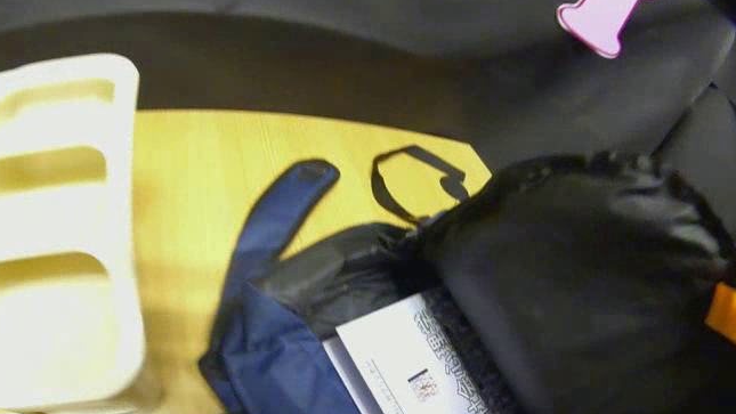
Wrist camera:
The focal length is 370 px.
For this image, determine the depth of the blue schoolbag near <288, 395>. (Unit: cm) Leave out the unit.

21.9

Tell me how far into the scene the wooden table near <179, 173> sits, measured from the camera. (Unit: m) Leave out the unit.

0.365

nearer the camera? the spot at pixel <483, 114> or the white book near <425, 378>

white book near <425, 378>

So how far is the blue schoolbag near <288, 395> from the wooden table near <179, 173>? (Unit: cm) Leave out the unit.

29.1

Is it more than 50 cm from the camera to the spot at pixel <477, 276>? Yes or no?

no

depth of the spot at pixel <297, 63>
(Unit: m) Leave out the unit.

0.439

